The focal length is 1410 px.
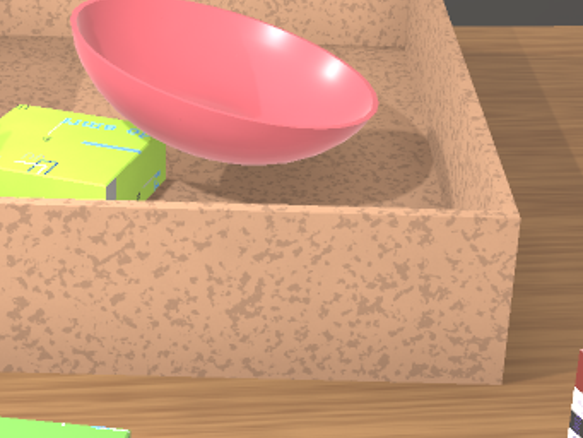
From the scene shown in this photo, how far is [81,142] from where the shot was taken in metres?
0.69

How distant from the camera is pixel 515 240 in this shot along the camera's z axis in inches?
21.38

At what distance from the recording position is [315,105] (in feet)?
2.46

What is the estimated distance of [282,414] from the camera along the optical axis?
0.55 meters

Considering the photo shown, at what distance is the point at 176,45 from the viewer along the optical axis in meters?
0.77

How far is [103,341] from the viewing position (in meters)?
0.56

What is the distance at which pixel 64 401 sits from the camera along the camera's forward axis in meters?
0.55

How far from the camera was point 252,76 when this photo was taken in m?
0.77

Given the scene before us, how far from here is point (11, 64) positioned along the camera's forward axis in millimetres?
868
